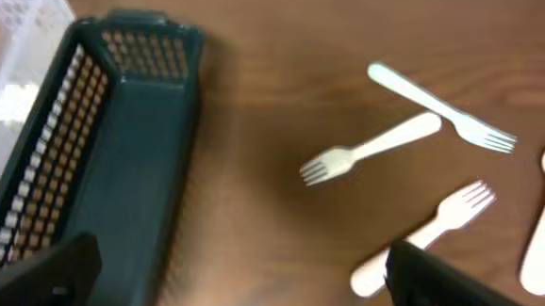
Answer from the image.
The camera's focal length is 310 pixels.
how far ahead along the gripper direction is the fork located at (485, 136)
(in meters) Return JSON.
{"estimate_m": 0.220}
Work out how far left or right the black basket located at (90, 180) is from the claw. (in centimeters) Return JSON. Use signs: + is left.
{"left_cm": 15.3}
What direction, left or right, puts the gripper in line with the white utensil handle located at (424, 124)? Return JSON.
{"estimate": "right"}
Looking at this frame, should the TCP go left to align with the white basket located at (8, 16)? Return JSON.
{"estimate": true}
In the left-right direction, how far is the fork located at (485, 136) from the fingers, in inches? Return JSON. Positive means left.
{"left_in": -9.9}
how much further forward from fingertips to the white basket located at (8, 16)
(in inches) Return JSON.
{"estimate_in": 12.4}
